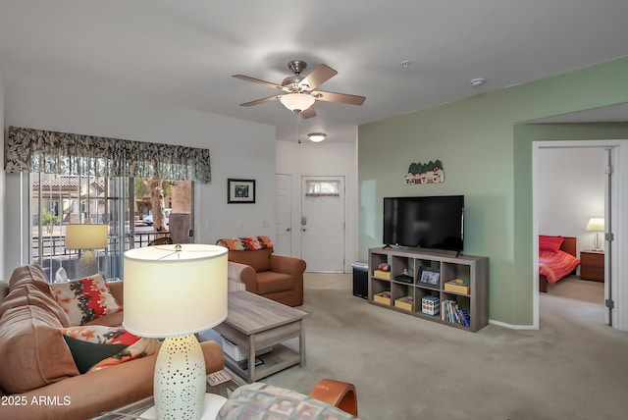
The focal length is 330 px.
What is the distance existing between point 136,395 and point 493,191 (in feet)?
12.4

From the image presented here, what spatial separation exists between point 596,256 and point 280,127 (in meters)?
5.79

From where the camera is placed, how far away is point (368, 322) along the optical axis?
377 cm

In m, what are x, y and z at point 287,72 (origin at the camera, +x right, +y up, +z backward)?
(-0.26, 1.31, -3.12)

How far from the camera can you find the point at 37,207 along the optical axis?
353 centimetres

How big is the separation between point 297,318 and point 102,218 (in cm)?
283

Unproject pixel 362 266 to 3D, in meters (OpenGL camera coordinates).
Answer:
(0.71, -0.82, -4.76)

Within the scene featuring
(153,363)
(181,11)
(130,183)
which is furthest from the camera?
(130,183)

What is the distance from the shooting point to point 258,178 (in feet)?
17.0

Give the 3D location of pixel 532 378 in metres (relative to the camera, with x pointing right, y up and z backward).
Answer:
(1.68, -1.29, -2.52)

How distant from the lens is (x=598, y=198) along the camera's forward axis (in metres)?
5.93

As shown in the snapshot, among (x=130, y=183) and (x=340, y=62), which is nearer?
(x=340, y=62)

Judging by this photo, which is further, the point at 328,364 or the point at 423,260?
the point at 423,260

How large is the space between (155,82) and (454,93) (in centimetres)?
330

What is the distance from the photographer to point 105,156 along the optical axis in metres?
3.78

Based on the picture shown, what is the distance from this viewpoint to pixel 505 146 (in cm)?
362

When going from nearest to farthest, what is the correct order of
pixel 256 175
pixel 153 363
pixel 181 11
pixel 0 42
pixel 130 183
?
1. pixel 153 363
2. pixel 181 11
3. pixel 0 42
4. pixel 130 183
5. pixel 256 175

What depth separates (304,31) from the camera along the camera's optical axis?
242 centimetres

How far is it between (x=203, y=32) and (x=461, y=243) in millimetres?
3283

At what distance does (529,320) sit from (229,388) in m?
3.45

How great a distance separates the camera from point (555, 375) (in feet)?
8.39

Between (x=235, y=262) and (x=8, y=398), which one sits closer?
(x=8, y=398)

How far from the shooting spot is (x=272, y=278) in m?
4.17
